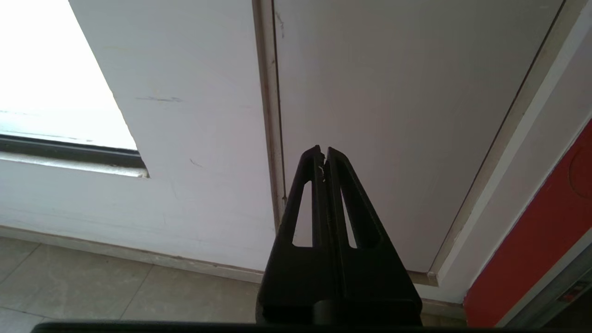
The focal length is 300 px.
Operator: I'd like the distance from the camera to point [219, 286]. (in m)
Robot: Close to 1.221 m.
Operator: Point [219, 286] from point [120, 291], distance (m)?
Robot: It comes to 0.396 m.
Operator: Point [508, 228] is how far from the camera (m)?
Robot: 0.787 m, roughly.
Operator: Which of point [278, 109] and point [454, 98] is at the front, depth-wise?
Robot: Point [454, 98], I think.
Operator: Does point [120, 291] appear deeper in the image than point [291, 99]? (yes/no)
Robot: Yes
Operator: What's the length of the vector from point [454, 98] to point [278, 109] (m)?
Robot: 0.389 m
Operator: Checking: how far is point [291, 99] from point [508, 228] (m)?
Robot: Somewhere around 0.652 m.
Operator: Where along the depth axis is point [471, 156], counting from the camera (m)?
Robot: It's 0.715 m away.
